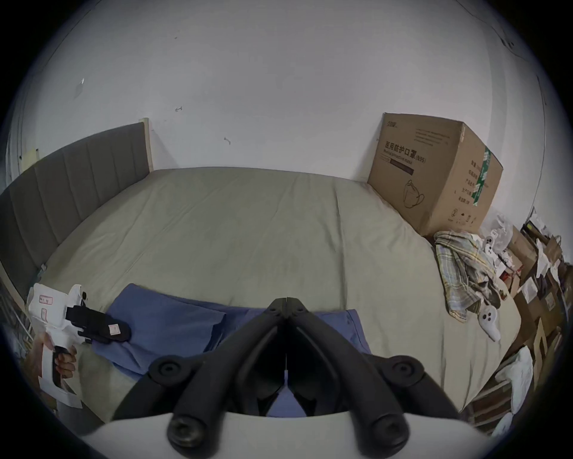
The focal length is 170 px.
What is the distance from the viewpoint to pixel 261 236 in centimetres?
43.8

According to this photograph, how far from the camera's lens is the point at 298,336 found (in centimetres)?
7.5

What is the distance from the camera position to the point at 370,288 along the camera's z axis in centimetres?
32.8

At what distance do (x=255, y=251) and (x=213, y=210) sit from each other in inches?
9.34

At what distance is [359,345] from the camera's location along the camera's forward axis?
8.54 inches

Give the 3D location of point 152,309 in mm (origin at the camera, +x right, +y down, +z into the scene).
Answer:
(-232, 137, 211)

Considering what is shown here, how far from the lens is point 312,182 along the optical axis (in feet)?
2.794

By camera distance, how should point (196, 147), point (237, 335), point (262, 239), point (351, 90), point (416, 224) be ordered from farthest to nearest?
1. point (196, 147)
2. point (351, 90)
3. point (416, 224)
4. point (262, 239)
5. point (237, 335)

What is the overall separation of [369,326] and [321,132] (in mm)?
961

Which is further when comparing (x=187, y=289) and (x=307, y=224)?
(x=307, y=224)

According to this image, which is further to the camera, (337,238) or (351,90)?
(351,90)

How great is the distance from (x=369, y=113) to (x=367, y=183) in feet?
1.497

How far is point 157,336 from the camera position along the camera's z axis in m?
0.177

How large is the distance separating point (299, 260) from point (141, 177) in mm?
1104

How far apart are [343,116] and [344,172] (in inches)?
13.97

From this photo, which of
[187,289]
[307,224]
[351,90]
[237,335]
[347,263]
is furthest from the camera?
[351,90]

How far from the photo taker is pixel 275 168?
0.982 m

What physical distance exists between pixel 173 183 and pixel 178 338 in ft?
2.478

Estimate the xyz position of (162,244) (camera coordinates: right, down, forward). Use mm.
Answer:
(-318, 38, 360)

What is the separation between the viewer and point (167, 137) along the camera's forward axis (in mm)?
808

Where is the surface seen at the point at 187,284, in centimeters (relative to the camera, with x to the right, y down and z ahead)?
(-19.5, 10.7, 28.6)

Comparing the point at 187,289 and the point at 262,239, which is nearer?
the point at 187,289

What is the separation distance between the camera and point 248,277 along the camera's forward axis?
0.325 meters
